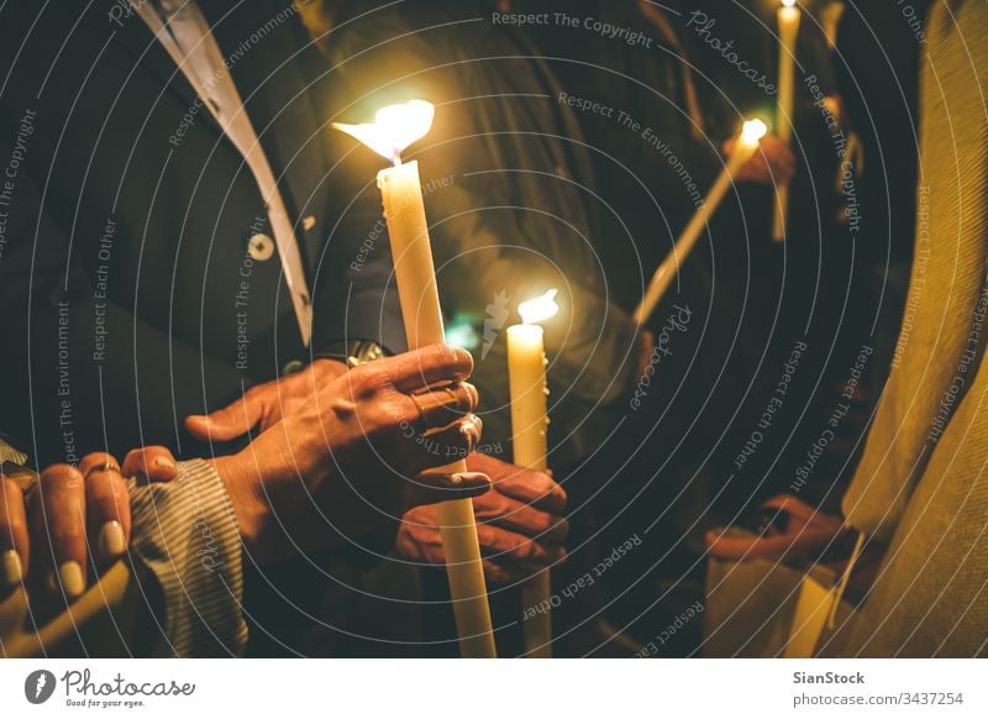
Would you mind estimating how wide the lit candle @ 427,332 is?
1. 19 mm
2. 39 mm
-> 1. 19 mm
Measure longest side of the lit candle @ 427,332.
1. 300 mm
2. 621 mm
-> 1. 300 mm
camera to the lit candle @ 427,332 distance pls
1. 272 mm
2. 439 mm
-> 2. 439 mm
